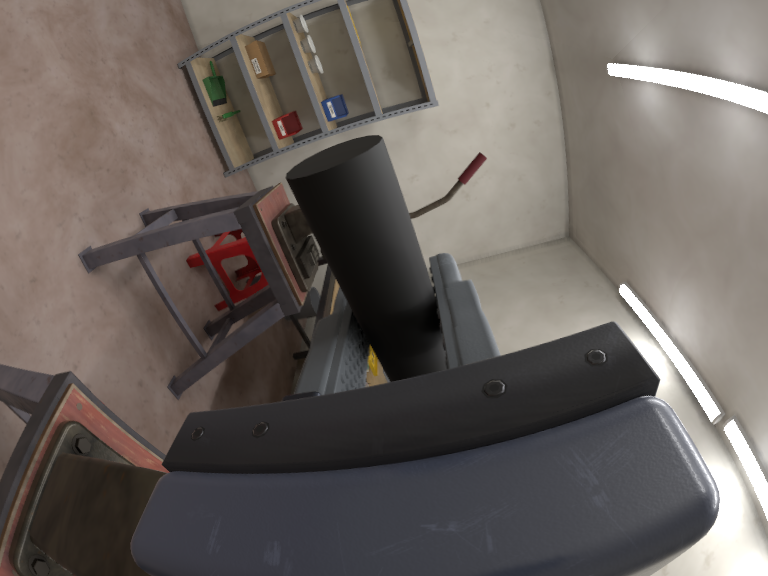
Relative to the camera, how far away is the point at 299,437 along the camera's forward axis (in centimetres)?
6.3

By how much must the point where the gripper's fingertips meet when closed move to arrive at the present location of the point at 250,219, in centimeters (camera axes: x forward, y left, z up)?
(81.4, 41.7, 20.9)

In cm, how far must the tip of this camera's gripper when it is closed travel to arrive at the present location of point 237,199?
117.6

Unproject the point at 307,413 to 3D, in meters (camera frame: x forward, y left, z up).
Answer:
(0.068, 0.016, -0.027)

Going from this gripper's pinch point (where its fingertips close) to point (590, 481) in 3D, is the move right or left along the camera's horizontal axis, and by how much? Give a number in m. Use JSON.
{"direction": "right", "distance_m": 0.021}

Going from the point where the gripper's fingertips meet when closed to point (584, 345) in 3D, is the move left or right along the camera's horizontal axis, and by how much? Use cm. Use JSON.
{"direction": "right", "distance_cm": 3.2}

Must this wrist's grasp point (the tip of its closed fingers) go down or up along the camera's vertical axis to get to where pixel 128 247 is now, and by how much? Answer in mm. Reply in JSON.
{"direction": "up", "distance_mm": 138}

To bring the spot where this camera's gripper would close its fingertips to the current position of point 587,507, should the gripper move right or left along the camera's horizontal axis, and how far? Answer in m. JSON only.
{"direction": "right", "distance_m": 0.019}

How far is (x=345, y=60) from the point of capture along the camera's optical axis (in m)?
2.00

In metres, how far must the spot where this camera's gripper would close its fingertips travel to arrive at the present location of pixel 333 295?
1.30

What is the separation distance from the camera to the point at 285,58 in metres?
1.97

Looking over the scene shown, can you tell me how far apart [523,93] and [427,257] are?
1.61 meters

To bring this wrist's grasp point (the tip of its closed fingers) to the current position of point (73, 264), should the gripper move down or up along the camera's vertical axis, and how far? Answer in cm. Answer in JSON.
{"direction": "up", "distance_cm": 8.3}

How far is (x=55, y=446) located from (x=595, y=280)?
114.30 inches

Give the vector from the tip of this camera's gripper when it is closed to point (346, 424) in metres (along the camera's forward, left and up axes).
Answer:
(-0.093, 0.015, -0.028)

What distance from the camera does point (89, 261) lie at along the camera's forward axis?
2.987 ft

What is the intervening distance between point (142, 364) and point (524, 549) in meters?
1.49

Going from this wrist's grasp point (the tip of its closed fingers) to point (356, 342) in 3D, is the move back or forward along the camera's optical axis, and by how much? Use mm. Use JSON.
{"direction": "back", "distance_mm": 33}

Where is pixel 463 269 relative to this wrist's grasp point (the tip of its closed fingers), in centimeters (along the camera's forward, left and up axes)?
(276.5, -69.1, 16.1)

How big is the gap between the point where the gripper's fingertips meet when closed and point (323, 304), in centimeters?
129.0
